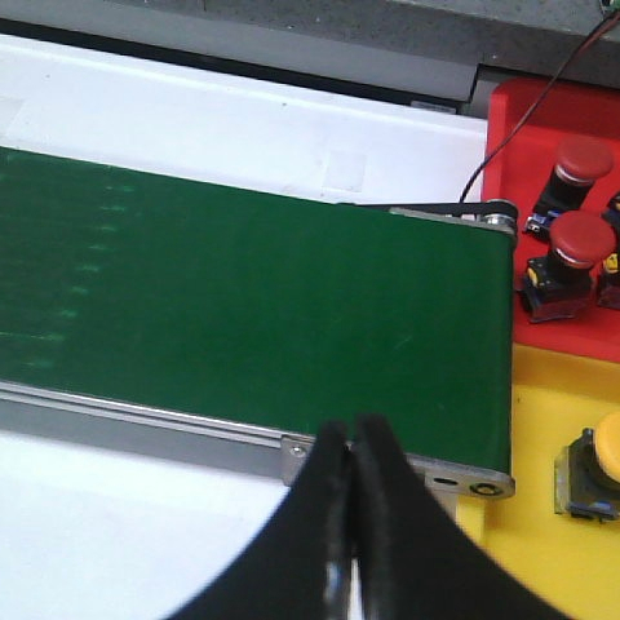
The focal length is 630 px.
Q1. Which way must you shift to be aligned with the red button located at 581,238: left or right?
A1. Right

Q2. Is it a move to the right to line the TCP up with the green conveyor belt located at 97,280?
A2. No

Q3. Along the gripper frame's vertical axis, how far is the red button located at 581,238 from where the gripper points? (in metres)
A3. 0.028 m down

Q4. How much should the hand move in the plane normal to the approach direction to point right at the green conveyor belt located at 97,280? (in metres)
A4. 0.138 m left / 0.042 m down

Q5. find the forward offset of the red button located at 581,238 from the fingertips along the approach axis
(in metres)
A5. 0.263 m

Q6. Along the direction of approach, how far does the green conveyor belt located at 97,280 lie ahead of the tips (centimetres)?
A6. 22.4 cm

